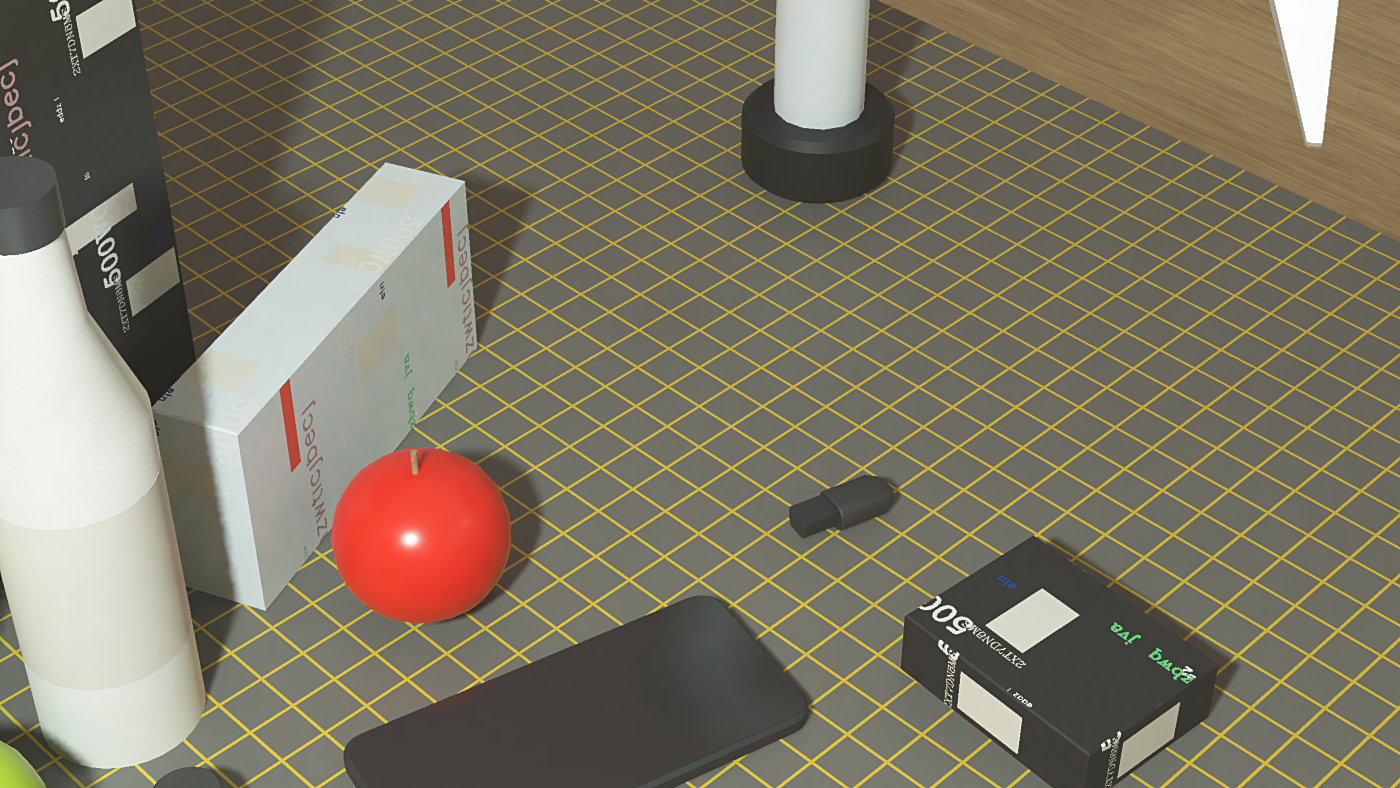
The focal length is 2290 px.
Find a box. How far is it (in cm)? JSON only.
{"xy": [1057, 668], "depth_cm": 82.1}
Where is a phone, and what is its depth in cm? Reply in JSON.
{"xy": [598, 713], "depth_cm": 83.1}
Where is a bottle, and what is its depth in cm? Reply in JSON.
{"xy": [84, 507], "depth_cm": 74.7}
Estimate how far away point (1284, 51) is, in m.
0.764
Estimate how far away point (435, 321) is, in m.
0.967
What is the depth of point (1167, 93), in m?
2.962
